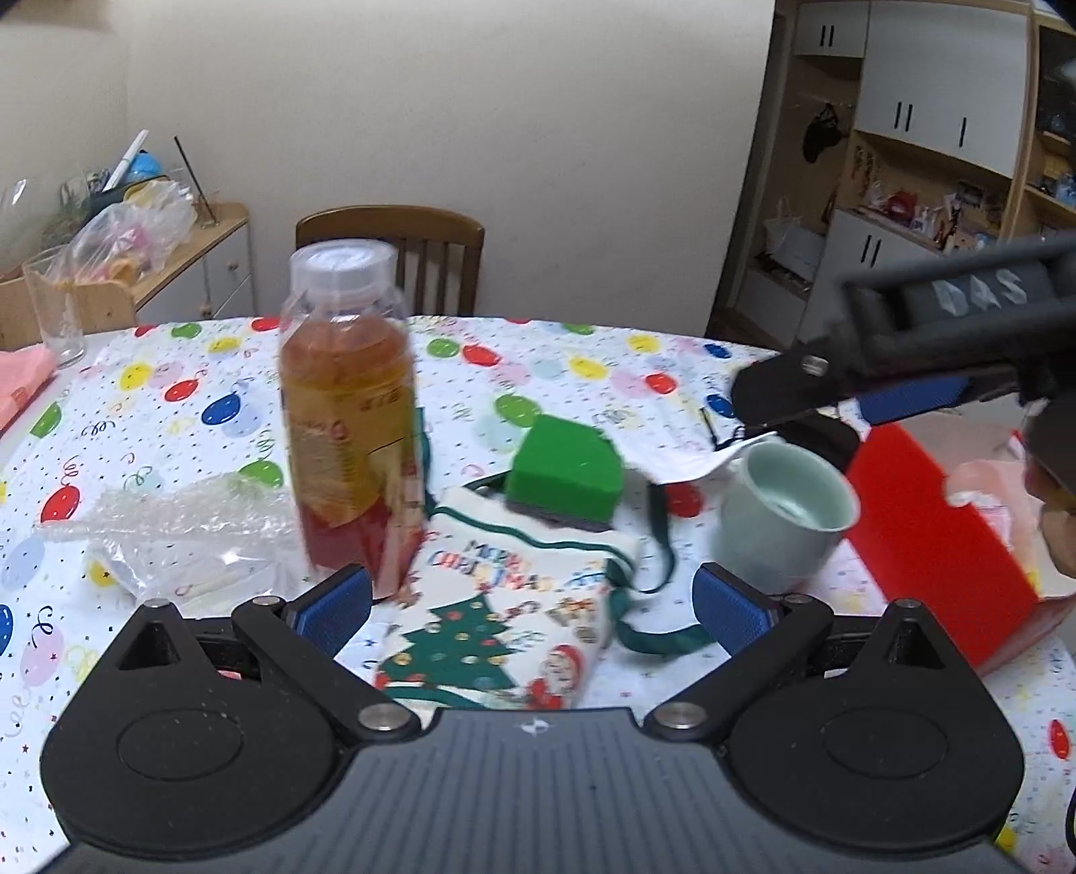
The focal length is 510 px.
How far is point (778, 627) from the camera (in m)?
0.08
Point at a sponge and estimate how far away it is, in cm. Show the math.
Position in the image: (565, 471)
Opposite edges: (515, 456), (622, 488)
Size in pixels = sqrt((622 - 515)**2 + (488 - 456)**2) = 112 px
Real size ~ 6.6 cm
Distance = focal length * real size / size in pixels = 510 * 6.6 / 112 = 30.1 cm
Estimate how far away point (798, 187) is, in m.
2.46
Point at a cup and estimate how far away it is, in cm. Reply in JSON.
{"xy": [782, 532], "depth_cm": 25.6}
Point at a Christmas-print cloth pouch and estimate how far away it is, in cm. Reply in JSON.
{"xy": [502, 620], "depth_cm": 23.1}
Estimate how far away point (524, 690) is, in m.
0.19
